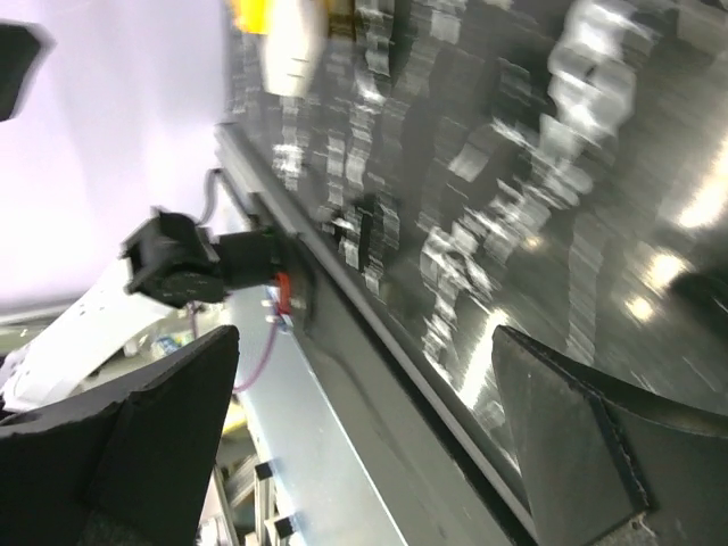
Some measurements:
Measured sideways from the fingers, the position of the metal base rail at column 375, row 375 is 0.008 m to the right.
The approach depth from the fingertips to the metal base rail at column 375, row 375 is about 0.085 m.
